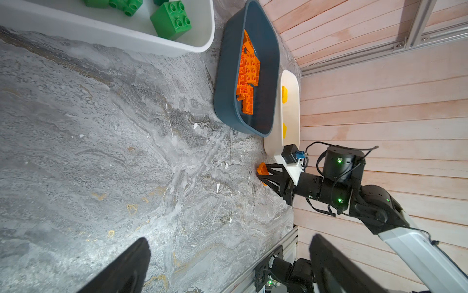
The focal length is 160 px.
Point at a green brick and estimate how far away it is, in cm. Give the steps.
Pixel: (169, 19)
Edge pixels: (154, 28), (185, 13)
Size in pixels = √((185 − 154)² + (28 − 13)²) = 34 px
True size ≈ 4.8 cm
Depth = focal length × true size / size in pixels = 160 × 4.8 / 34 = 22.6 cm
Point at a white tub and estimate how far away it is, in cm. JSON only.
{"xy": [64, 18], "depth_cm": 12.1}
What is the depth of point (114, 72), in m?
0.20
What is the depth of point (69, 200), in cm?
17.4
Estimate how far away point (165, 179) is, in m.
0.26
